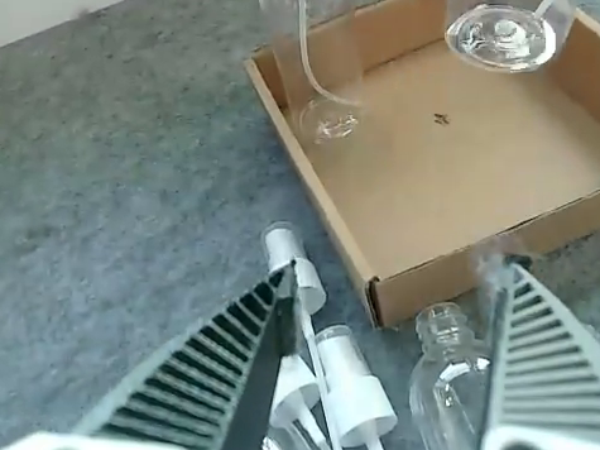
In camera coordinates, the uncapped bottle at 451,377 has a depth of 9 inches.
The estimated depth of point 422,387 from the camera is 9 inches.
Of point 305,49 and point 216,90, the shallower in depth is point 305,49.
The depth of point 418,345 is 9 inches.
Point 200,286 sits 11 inches from the camera.
